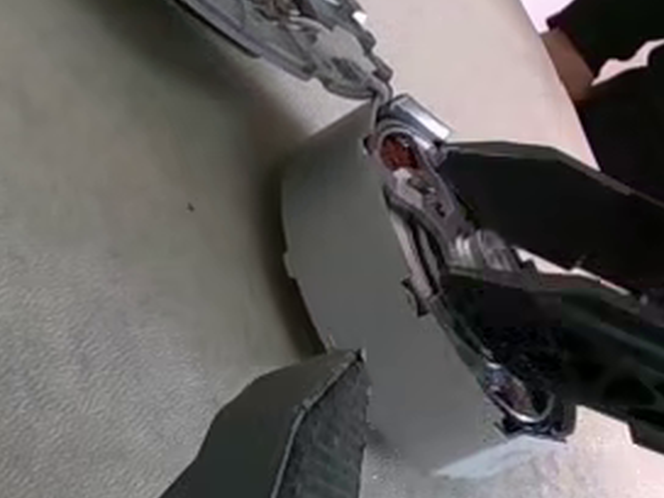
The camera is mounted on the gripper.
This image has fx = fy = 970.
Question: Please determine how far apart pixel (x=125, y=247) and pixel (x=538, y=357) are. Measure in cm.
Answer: 9.0 cm

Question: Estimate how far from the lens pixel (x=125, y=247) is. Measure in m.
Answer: 0.184 m

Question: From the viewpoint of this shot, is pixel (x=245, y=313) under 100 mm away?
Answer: No

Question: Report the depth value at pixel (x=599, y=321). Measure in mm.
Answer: 197 mm

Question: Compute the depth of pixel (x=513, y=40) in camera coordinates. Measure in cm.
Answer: 77.9 cm

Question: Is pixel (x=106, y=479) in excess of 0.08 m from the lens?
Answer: Yes

